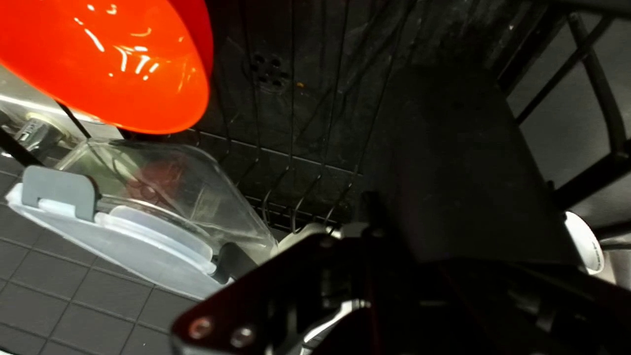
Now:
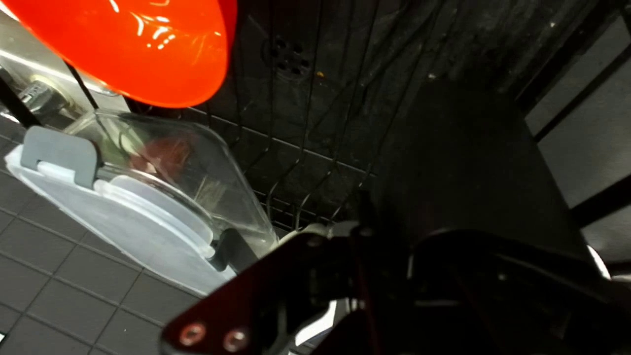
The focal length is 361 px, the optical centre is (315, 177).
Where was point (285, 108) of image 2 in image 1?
[270, 119]
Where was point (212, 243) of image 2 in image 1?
[212, 259]
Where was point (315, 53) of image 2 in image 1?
[292, 66]
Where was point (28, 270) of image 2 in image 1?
[47, 297]
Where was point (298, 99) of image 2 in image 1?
[282, 110]
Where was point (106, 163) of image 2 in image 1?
[104, 195]
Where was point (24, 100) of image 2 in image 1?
[23, 139]
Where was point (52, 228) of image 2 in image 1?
[64, 254]
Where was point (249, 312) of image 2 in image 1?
on the gripper
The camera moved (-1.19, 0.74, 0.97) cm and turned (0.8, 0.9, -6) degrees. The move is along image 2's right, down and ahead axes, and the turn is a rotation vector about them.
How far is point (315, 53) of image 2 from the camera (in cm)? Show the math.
In image 1: (292, 66)
Lens distortion: small
With the camera's turn undone = (292, 66) rotated by (-0.8, -0.9, 6) degrees = (298, 69)
Parallax in x = 298 - 315 = -17 px
Pixels from centre = 298 - 315 = -17 px
Depth = (focal length * move right - pixels from centre * move ahead) / parallax = (361 * (-1.19) - (-17) * 0.97) / (-17) = (-429.59 - (-16.49)) / (-17) = -413.1 / (-17) = 24.3 cm
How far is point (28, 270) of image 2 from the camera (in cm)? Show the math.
In image 1: (47, 297)
Lens distortion: small
With the camera's turn undone = (47, 297) rotated by (-0.8, -0.9, 6) degrees = (25, 275)
Parallax in y = 275 - 270 = 5 px, too small to triangulate
Estimated depth: about 46.1 cm
